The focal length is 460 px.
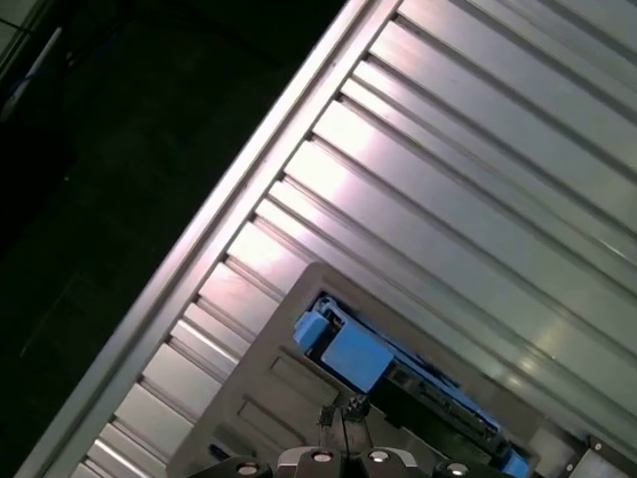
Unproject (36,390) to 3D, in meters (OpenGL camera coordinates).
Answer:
(-0.714, -0.383, -1.117)

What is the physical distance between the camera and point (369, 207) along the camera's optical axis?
1.190ft

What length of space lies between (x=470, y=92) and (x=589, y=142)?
0.334 ft

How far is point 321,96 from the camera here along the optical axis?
0.368 meters

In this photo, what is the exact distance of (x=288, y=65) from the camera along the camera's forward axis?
1.159 meters

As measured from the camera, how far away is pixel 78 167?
116.0 centimetres

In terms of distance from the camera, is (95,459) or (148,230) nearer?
(95,459)

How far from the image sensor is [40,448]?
0.355m

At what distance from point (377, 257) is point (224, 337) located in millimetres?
137

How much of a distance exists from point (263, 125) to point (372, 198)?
0.345ft

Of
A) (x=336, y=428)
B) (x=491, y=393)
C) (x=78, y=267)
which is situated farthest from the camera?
(x=78, y=267)

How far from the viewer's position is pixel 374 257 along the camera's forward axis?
36.0 cm

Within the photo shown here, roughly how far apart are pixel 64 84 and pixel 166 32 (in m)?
0.300

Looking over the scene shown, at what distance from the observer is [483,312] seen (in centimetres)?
35.7

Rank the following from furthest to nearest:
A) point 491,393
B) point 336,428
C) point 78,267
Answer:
point 78,267 > point 491,393 > point 336,428

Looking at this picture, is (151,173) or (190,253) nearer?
(190,253)

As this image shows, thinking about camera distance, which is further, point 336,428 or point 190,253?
point 190,253

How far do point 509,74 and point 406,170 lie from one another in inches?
4.43

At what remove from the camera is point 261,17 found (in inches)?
46.24

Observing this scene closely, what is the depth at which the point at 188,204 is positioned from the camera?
1.138 metres

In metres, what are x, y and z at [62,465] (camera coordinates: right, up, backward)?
(-0.207, -0.183, -0.355)

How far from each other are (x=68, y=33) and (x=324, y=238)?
37.51 inches

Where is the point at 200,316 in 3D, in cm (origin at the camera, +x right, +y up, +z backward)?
(-9.4, -6.2, -36.0)
